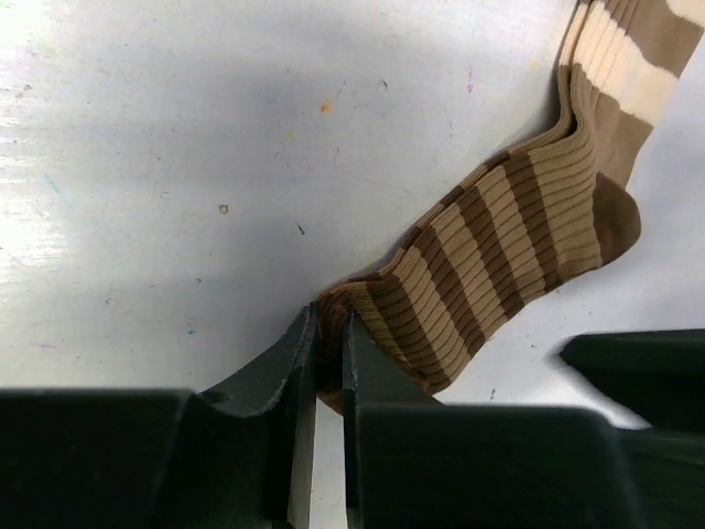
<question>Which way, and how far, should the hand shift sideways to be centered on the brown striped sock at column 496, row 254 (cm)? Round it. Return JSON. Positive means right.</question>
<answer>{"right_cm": 7}</answer>
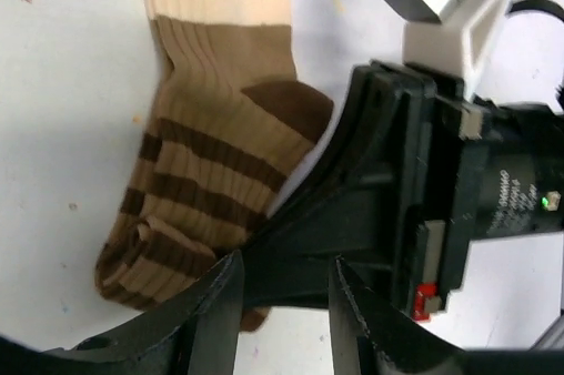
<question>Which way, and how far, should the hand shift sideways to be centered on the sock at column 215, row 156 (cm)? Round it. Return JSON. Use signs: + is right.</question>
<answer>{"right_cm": -3}</answer>
